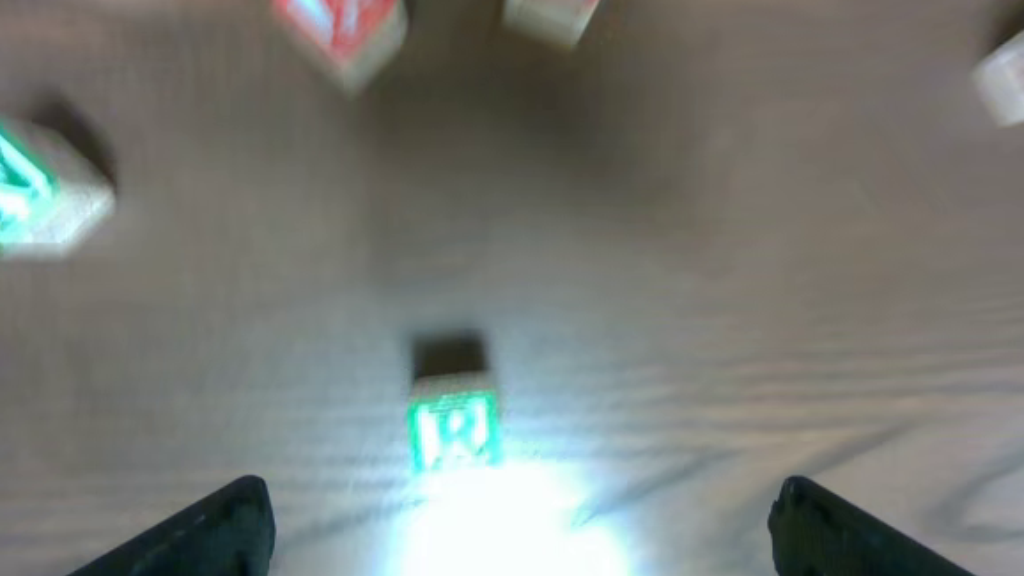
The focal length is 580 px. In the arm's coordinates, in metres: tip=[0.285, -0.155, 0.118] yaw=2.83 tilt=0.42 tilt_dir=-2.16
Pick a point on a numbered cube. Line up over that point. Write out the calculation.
Numbered cube: at (452, 410)
Where the gripper would land: (479, 389)
Error right in the image: about -0.009 m
Error up in the image: about -0.007 m
Image right, in the arm's axes = (cos(yaw), sin(yaw)) = (cos(2.83), sin(2.83)) = (-0.952, 0.307)
Image up, in the arm's axes = (-sin(yaw), cos(yaw)) = (-0.307, -0.952)
Move = error right * image right + error up * image up = -0.009 * (-0.952, 0.307) + (-0.007) * (-0.307, -0.952) = (0.011, 0.004) m
New position = tip + move = (0.285, -0.155) + (0.011, 0.004) = (0.296, -0.151) m
Distance to move = sqrt(0.011^2 + 0.004^2) = 0.012 m
Lined up already (within 0.02 m)? 0.012 < 0.02, so yes
